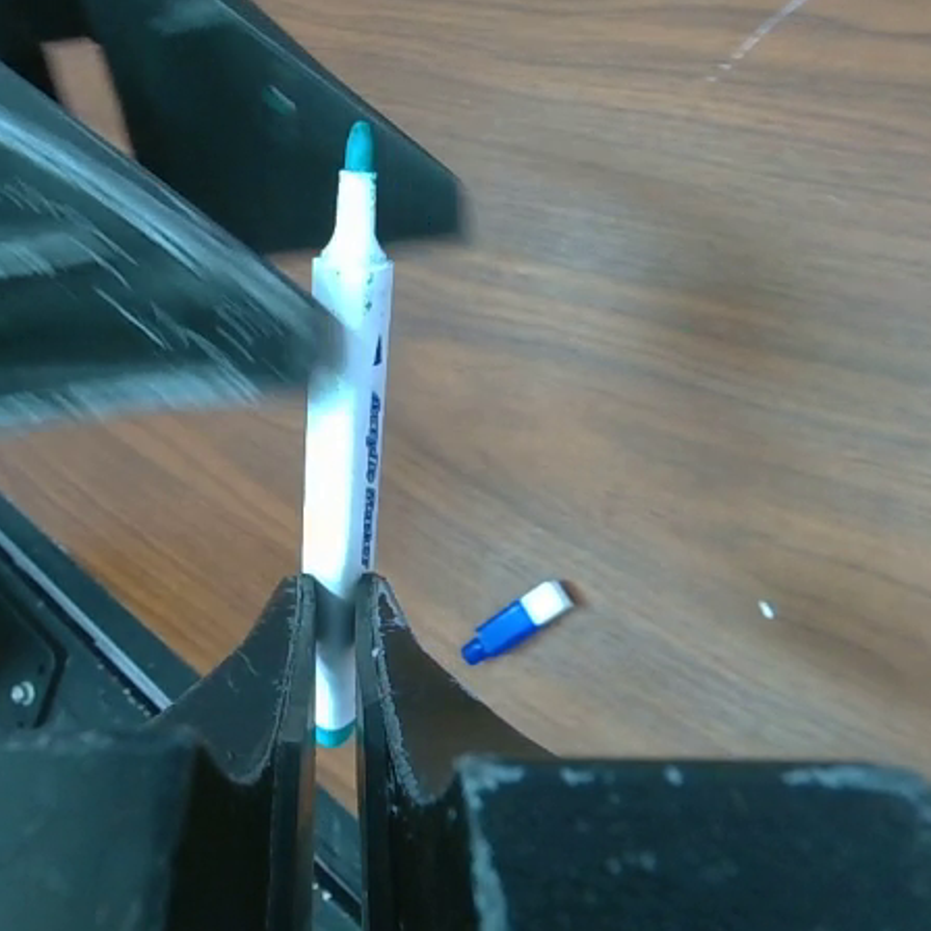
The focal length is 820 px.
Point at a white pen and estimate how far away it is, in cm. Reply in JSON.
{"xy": [354, 273], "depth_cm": 12.1}
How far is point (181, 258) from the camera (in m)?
0.108
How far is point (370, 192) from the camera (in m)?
0.121
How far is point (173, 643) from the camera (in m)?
0.428
